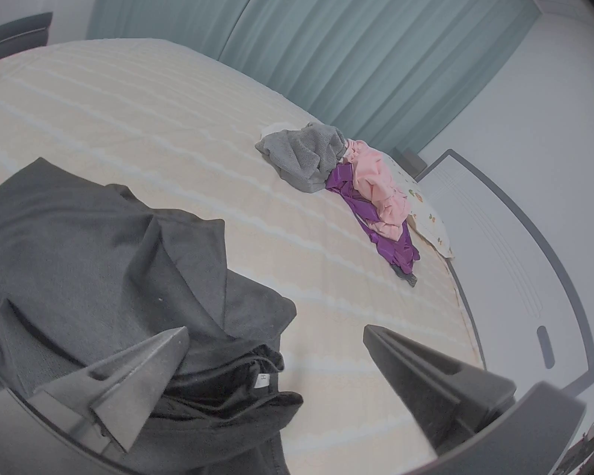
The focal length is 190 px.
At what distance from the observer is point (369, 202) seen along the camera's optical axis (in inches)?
17.49

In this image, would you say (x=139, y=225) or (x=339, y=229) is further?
(x=339, y=229)

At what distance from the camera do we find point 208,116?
0.33m

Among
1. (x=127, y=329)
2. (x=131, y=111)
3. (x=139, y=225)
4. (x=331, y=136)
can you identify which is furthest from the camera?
(x=331, y=136)

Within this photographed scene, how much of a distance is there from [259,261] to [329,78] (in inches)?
58.40

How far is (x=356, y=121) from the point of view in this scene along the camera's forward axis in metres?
1.32

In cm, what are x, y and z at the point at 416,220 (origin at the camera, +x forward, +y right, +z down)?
(70.6, 47.7, -6.8)

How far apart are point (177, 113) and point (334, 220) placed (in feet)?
1.18

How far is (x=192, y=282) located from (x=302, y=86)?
1.52 metres

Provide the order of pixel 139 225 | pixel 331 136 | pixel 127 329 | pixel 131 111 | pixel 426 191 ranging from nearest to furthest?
pixel 127 329 < pixel 139 225 < pixel 131 111 < pixel 331 136 < pixel 426 191

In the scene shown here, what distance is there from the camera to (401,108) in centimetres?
120.0

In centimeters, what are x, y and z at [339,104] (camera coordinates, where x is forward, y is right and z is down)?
(124.3, 32.9, -96.8)

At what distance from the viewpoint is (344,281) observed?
27.4cm

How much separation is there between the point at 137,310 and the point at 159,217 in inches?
3.52

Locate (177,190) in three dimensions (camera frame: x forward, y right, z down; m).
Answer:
(0.191, -0.134, -0.054)

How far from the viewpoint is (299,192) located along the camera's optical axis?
13.78 inches

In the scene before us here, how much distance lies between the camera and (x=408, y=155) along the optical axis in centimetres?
137.7

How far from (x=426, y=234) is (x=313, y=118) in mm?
849

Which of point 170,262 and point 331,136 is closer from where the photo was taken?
point 170,262

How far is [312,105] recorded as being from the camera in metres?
1.26

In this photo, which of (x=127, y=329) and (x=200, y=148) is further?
(x=200, y=148)

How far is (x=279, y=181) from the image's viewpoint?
0.33 metres

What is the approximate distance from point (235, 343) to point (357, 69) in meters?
1.61
